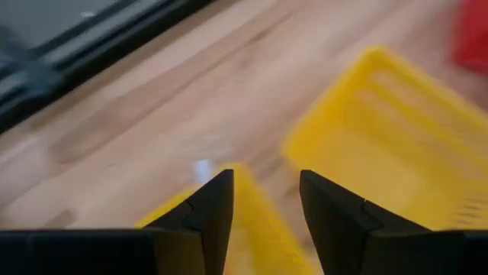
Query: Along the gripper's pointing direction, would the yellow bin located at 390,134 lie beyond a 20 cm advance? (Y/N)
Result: N
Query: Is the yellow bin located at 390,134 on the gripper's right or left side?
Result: right
